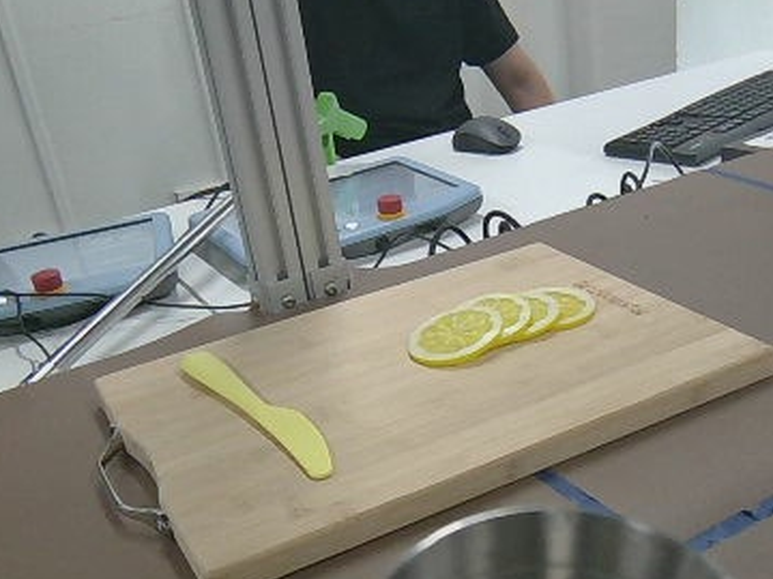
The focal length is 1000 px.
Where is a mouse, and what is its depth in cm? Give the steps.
Location: (482, 134)
Endpoints: (454, 135), (520, 135)
Apparent size = 520 - 454 = 66 px
Actual size: about 9.4 cm
Distance from the camera = focal length * actual size / apparent size = 1000 * 9.4 / 66 = 142.4 cm
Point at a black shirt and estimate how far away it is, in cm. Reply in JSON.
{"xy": [391, 26], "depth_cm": 179.4}
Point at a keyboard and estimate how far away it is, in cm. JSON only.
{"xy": [735, 112], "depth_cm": 136.7}
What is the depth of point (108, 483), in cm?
52.4
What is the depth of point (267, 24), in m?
0.62
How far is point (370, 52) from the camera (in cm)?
179.6
